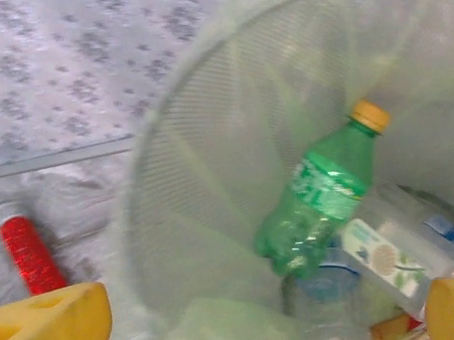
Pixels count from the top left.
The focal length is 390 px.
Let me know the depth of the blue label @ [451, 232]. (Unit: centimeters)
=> 35 centimeters
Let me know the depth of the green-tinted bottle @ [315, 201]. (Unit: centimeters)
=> 32 centimeters
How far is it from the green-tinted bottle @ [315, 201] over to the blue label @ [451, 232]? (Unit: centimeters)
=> 13 centimeters
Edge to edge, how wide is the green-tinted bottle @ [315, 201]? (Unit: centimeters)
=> 6 centimeters
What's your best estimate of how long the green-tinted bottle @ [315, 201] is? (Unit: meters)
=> 0.16 meters
